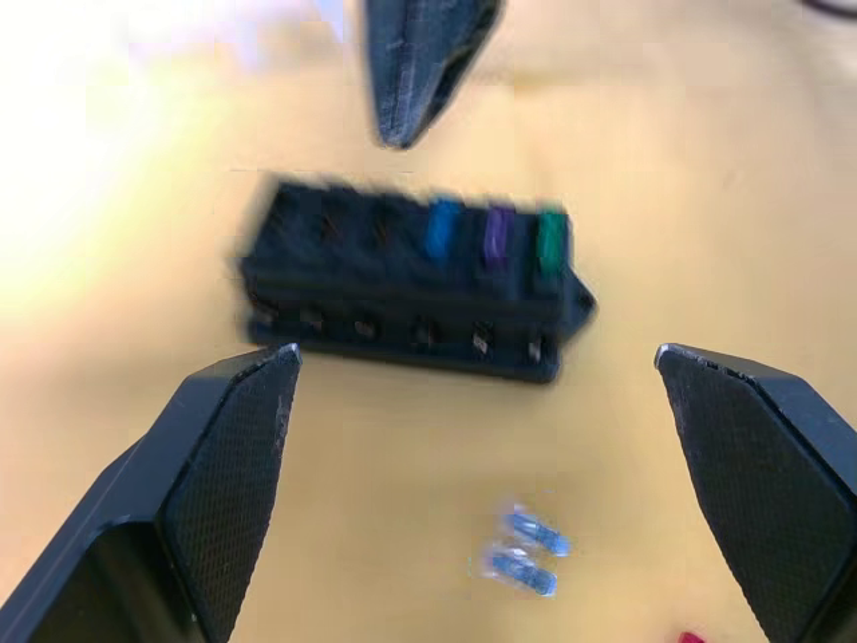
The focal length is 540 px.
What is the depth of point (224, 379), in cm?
7.5
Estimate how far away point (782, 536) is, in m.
0.068
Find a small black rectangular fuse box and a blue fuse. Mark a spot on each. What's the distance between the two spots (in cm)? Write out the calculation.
Small black rectangular fuse box: at (445, 281), depth ≈ 14.9 cm
Blue fuse: at (445, 213), depth ≈ 15.9 cm
Offset across the image ≈ 2.1 cm
Depth offset = 15.9 - 14.9 = 1.0 cm
Total distance = sqrt(offset across the image^2 + depth offset^2) = sqrt(2.1^2 + 1.0^2) = 2.3 cm
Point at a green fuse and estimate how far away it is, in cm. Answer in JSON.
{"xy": [552, 221], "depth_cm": 15.7}
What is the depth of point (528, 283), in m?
0.149
